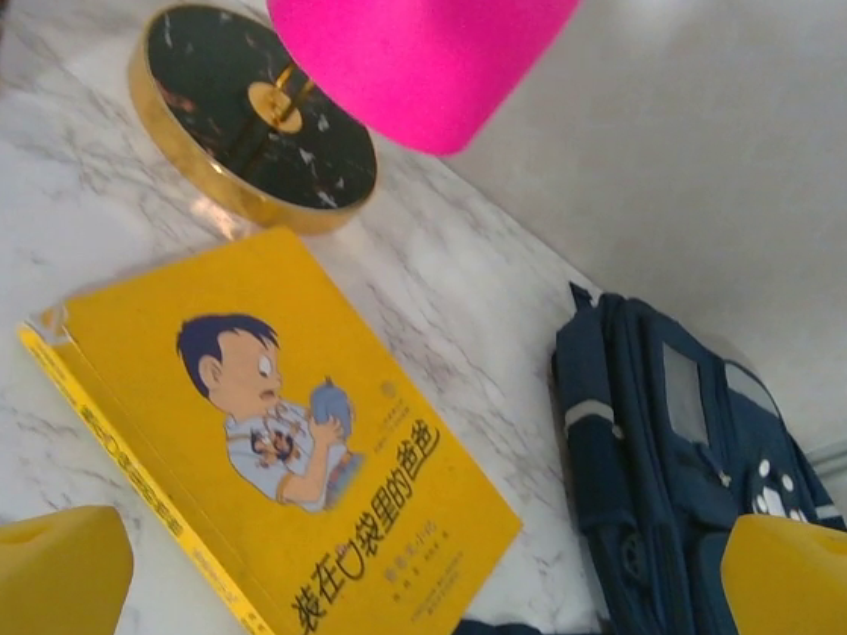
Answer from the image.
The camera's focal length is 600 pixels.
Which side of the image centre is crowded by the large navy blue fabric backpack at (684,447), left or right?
Right
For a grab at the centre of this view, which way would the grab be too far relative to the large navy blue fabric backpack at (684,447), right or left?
Left
